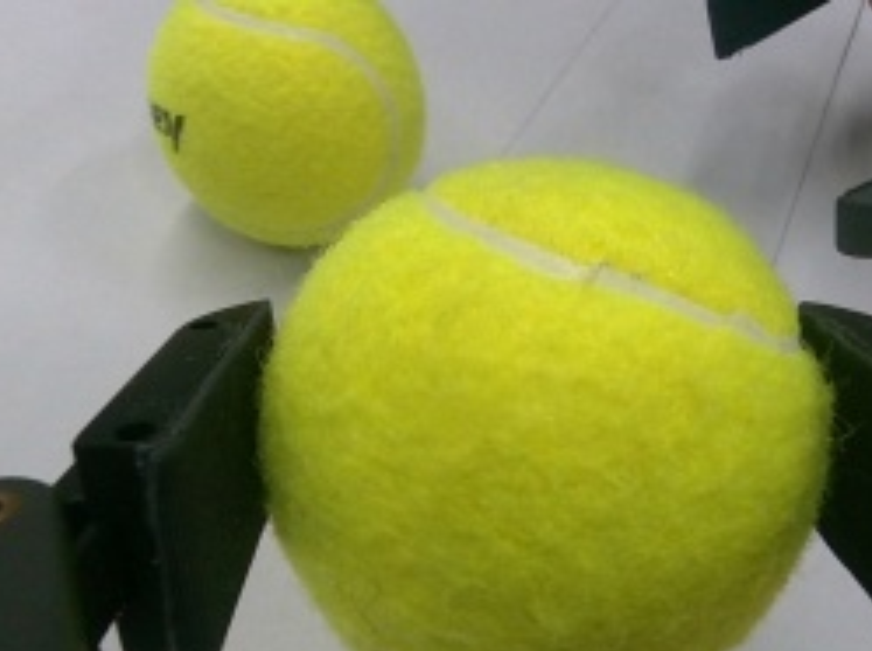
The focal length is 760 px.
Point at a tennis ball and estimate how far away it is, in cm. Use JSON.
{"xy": [548, 411], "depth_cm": 7.5}
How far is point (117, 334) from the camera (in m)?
0.186
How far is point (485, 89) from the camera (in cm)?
26.5
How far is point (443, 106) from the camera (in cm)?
25.6
